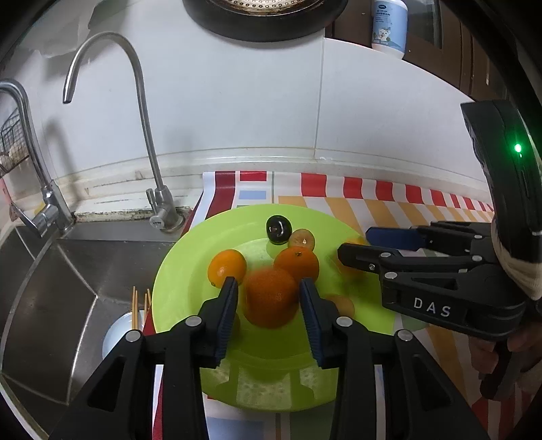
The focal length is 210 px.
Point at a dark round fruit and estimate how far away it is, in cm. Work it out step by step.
Location: (277, 226)
Edge pixels: (279, 215), (279, 244)
Span in pixels = 244 - 215 = 29 px
Real span ~ 3.0 cm
Depth = focal length * real span / span in pixels = 210 * 3.0 / 29 = 21.7 cm
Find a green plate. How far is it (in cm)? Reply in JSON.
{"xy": [268, 370], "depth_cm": 12.5}
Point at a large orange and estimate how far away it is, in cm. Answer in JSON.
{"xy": [270, 303], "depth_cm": 10.5}
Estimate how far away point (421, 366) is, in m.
0.043
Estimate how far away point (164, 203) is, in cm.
25.4
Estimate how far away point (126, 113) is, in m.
0.247
